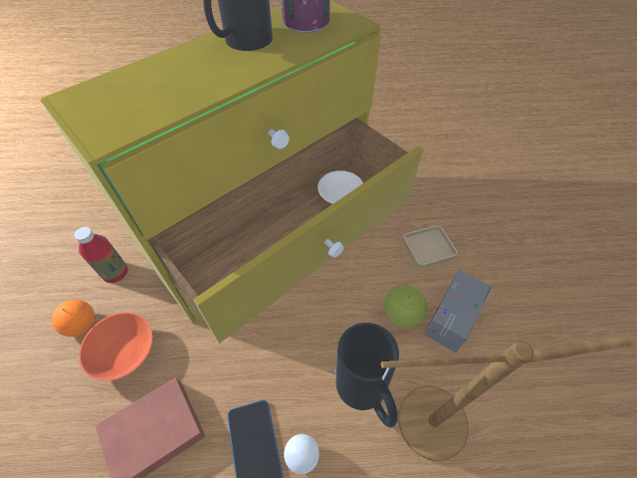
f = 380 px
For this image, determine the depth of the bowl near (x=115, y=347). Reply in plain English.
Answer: It's about 29.5 inches away.
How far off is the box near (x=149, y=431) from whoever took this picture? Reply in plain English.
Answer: The camera is 24.9 inches from the box near (x=149, y=431).
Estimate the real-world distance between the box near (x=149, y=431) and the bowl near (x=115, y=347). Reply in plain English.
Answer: Straight line: 7.8 inches.
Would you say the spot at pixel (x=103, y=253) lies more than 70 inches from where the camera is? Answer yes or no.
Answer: No.
